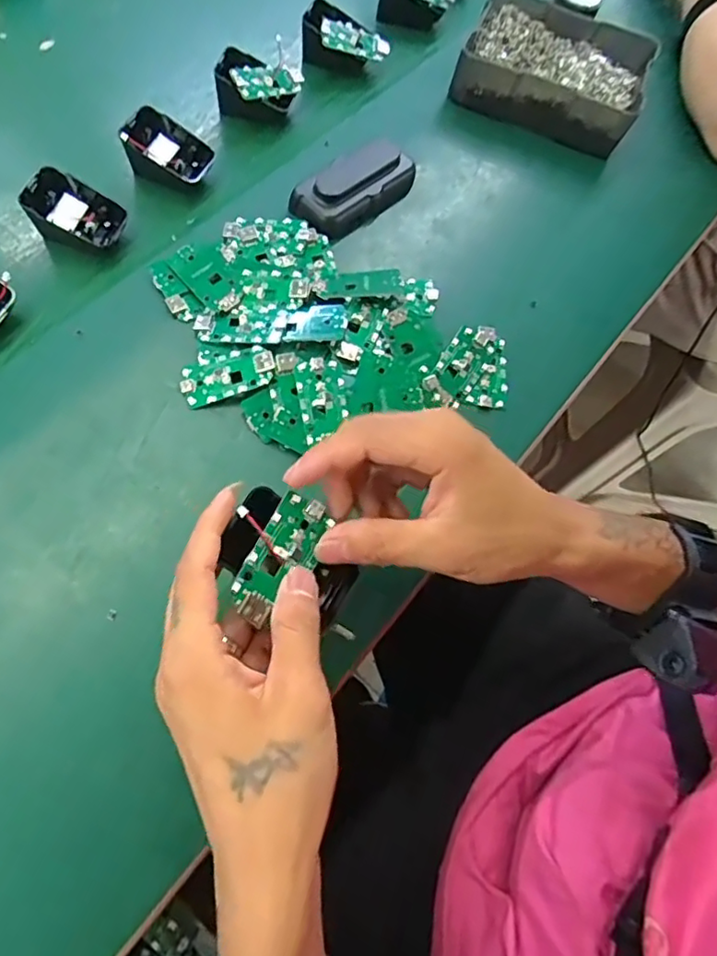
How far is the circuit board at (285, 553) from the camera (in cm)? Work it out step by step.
Edges: (251, 494), (251, 624)
True size ≈ 6.2 cm
Apparent size = 624 - 494 = 130 px
Focal length ≈ 580 px
Depth = focal length × true size / apparent size = 580 × 6.2 / 130 = 27.7 cm
